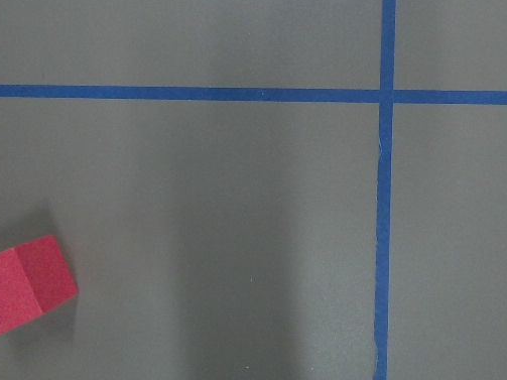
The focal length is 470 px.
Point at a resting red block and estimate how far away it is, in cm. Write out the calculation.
Pixel: (21, 283)
Opposite edges: (1, 252), (31, 319)
Size in pixels = sqrt((31 - 1)^2 + (319 - 252)^2) = 73 px
Real size ≈ 5.0 cm
Distance from the camera = focal length * real size / size in pixels = 470 * 5.0 / 73 = 32.2 cm
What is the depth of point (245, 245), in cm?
35.6
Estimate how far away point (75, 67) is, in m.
0.367
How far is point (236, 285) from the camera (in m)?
0.356
